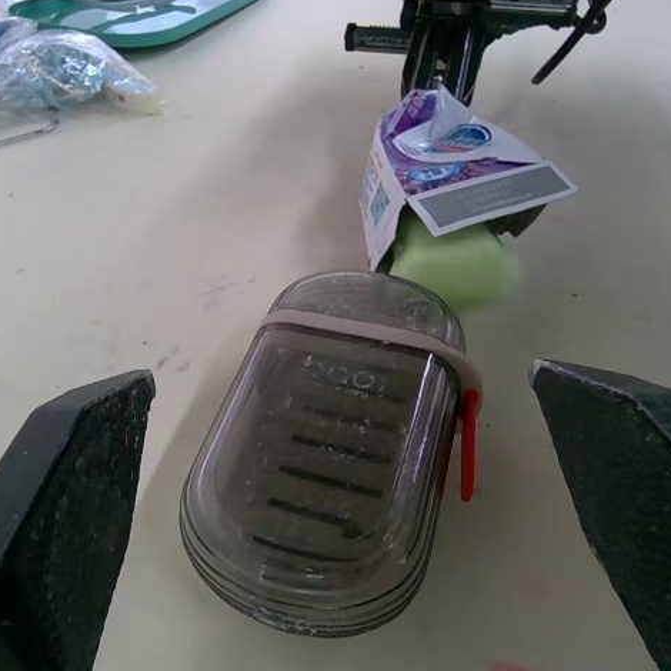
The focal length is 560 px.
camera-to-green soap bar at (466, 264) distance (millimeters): 206
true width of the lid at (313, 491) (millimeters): 62
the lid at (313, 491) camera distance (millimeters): 136
